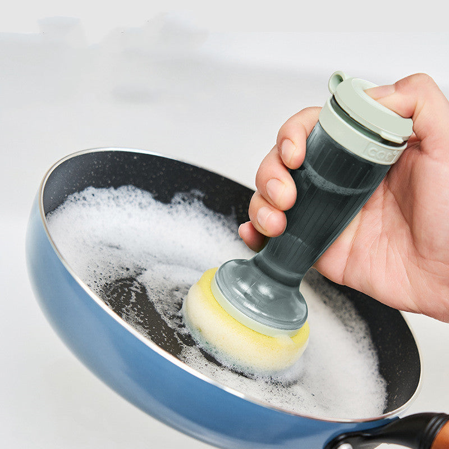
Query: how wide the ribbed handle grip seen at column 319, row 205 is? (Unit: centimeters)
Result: 4.4 cm
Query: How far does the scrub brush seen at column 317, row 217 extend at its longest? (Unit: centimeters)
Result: 18.8 cm
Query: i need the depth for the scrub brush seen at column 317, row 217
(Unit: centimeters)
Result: 51.6 cm
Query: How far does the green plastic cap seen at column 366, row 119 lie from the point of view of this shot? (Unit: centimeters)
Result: 46.8 cm
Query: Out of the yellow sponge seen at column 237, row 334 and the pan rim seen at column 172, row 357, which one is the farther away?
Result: the yellow sponge
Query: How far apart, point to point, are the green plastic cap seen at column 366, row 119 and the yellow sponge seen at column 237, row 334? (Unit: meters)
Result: 0.151 m
